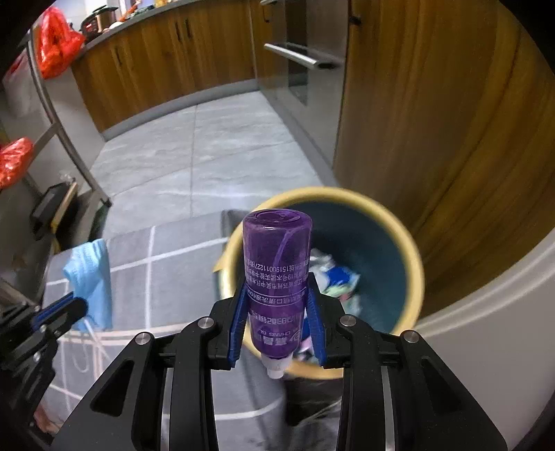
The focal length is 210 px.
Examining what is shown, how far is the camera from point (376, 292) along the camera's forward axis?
1.132ft

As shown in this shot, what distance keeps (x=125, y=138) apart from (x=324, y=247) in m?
1.46

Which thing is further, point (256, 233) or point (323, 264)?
point (323, 264)

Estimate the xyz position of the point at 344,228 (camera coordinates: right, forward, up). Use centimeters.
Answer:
(11.3, 34.9, 0.1)

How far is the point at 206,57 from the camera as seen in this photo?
3.103ft

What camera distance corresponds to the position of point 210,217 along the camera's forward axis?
33.9 cm

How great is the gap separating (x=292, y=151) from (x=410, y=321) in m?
0.75

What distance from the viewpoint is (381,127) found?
307mm

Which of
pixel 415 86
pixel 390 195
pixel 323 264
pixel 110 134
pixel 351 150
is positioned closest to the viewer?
pixel 415 86

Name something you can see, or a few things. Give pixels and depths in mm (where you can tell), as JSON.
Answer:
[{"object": "bin", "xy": [413, 264], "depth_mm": 240}, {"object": "cloth", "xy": [173, 278], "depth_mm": 283}, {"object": "mask", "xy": [90, 278]}]

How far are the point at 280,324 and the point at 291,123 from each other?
869mm

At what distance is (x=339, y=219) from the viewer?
339 mm

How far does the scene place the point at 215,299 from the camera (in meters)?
0.26

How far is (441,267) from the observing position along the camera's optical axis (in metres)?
0.25

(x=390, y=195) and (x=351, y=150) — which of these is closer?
(x=390, y=195)

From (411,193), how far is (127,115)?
1648mm

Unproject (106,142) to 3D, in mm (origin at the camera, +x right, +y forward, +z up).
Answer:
(-1303, 1124, 658)

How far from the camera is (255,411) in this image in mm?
178
